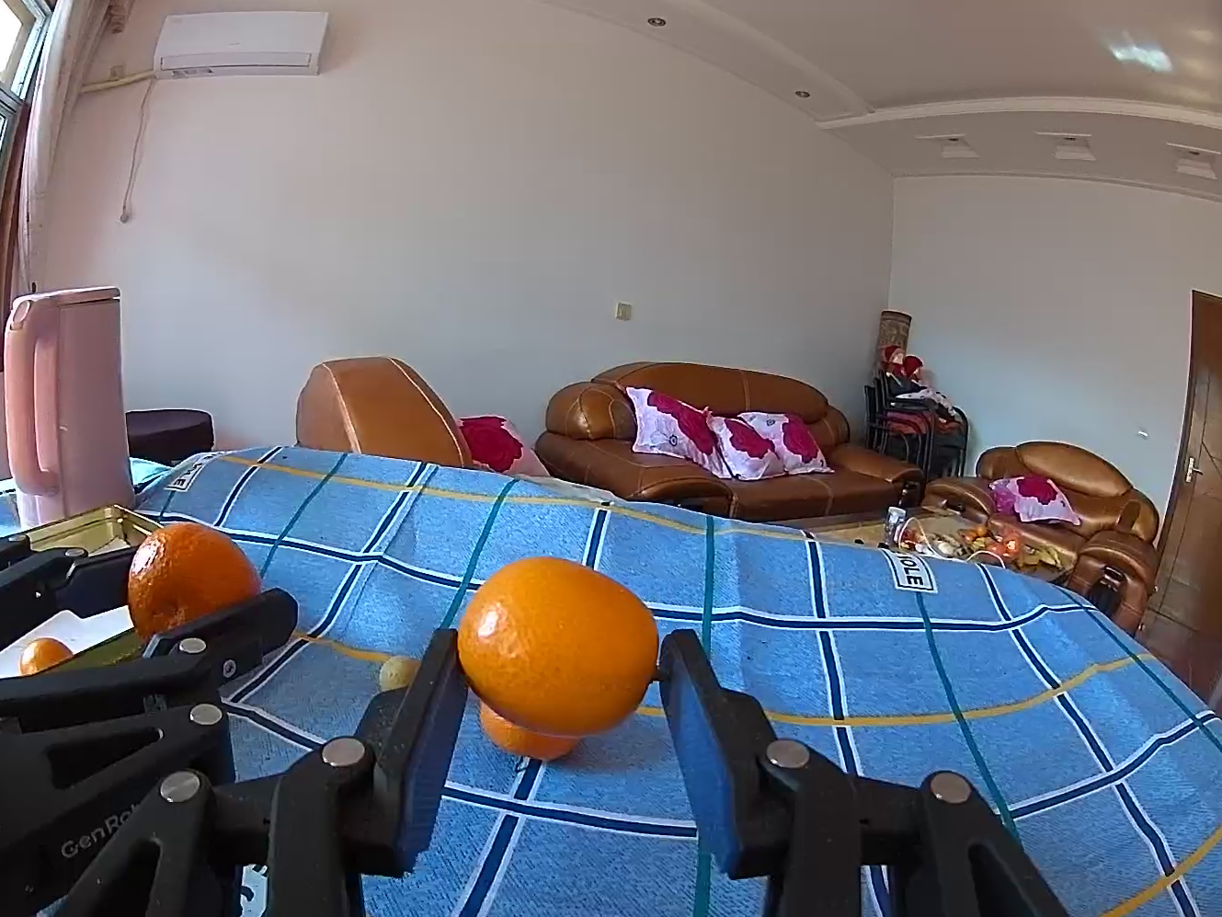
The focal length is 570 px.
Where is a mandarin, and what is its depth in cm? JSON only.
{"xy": [555, 647], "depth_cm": 9.9}
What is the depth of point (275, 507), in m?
0.41
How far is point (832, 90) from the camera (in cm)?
258.4
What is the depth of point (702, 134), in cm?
273.8
